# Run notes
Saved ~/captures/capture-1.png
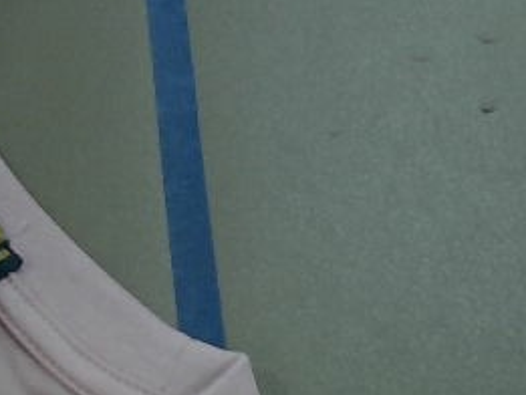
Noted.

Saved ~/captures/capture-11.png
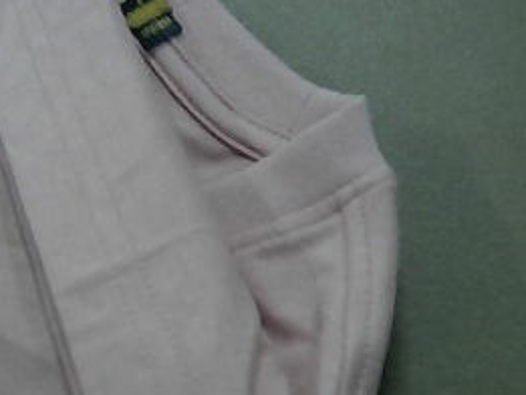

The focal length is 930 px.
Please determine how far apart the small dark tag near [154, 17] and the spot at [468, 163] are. 9.2 centimeters
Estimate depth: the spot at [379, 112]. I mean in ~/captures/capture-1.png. 23.3 centimeters
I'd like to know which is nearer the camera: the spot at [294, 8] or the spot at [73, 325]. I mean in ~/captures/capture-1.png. the spot at [73, 325]
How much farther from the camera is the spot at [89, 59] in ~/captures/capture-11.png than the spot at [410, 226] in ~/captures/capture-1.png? 3.6 centimeters
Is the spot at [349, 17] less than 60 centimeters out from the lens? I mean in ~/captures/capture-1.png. yes
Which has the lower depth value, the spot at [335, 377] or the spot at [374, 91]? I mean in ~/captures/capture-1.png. the spot at [335, 377]
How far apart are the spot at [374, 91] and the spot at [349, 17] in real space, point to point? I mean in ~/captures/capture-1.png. 2.4 centimeters
